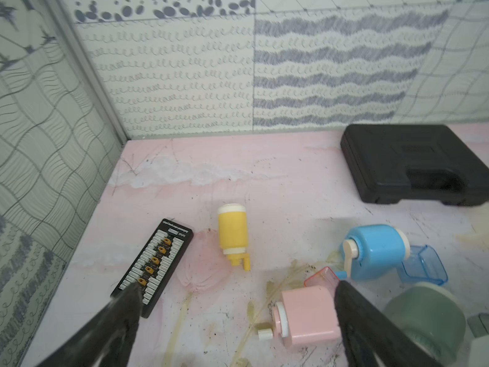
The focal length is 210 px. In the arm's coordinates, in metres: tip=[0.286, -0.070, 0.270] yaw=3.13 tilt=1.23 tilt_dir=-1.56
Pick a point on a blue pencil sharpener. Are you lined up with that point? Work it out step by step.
Blue pencil sharpener: at (376, 252)
Going straight down, the gripper lands at: (251, 355)
Gap right in the image ≈ 0.181 m
Gap up in the image ≈ 0.097 m
Image right, in the arm's axes = (cos(yaw), sin(yaw)) = (cos(3.13), sin(3.13)) = (-1.000, 0.012)
Image up, in the arm's axes = (-sin(yaw), cos(yaw)) = (-0.012, -1.000)
Move = gap right × image right + gap up × image up = 0.181 × (-1.000, 0.012) + 0.097 × (-0.012, -1.000) = (-0.182, -0.095) m
Target = tip + move = (0.286, -0.070) + (-0.182, -0.095) = (0.104, -0.165) m
Length of the move = √((-0.182)² + (-0.095)²) = 0.205 m
Lined up (within 0.02 m)? 0.205 ≥ 0.02, so no
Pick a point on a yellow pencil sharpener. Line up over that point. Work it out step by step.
Yellow pencil sharpener: at (232, 236)
Going straight down, the gripper lands at: (251, 355)
Gap right in the image ≈ -0.021 m
Gap up in the image ≈ 0.127 m
Image right, in the arm's axes = (cos(yaw), sin(yaw)) = (cos(3.13), sin(3.13)) = (-1.000, 0.012)
Image up, in the arm's axes = (-sin(yaw), cos(yaw)) = (-0.012, -1.000)
Move = gap right × image right + gap up × image up = -0.021 × (-1.000, 0.012) + 0.127 × (-0.012, -1.000) = (0.019, -0.127) m
Target = tip + move = (0.286, -0.070) + (0.019, -0.127) = (0.305, -0.197) m
Length of the move = √(0.019² + (-0.127)²) = 0.128 m
Lined up to begin with (within 0.02 m)? 0.128 ≥ 0.02, so no
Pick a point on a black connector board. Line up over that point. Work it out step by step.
Black connector board: at (157, 262)
Going straight down, the gripper lands at: (251, 355)
Gap right in the image ≈ -0.153 m
Gap up in the image ≈ 0.116 m
Image right, in the arm's axes = (cos(yaw), sin(yaw)) = (cos(3.13), sin(3.13)) = (-1.000, 0.012)
Image up, in the arm's axes = (-sin(yaw), cos(yaw)) = (-0.012, -1.000)
Move = gap right × image right + gap up × image up = -0.153 × (-1.000, 0.012) + 0.116 × (-0.012, -1.000) = (0.152, -0.118) m
Target = tip + move = (0.286, -0.070) + (0.152, -0.118) = (0.438, -0.188) m
Length of the move = √(0.152² + (-0.118)²) = 0.192 m
Lined up to begin with (within 0.02 m)? 0.192 ≥ 0.02, so no
